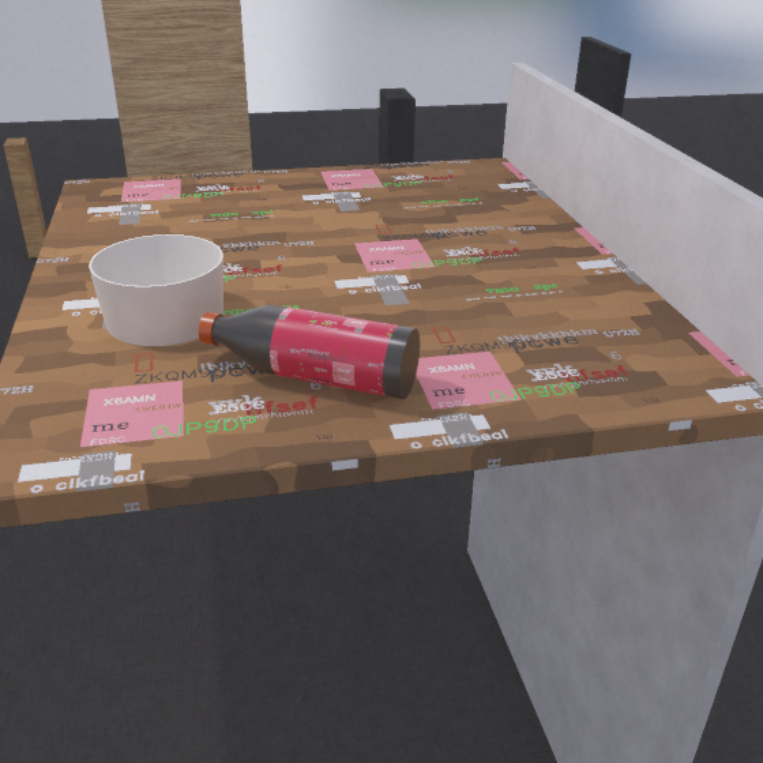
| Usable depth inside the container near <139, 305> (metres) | 0.065m |
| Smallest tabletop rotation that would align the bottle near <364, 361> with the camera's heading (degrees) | 72 degrees |
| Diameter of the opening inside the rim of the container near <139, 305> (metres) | 0.128m |
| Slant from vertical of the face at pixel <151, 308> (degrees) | 4 degrees |
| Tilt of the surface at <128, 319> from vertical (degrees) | 5 degrees |
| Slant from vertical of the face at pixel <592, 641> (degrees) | 0 degrees |
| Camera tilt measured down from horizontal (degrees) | 32 degrees |
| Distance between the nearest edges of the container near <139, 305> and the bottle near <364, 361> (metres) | 0.029m |
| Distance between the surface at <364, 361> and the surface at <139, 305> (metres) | 0.238m |
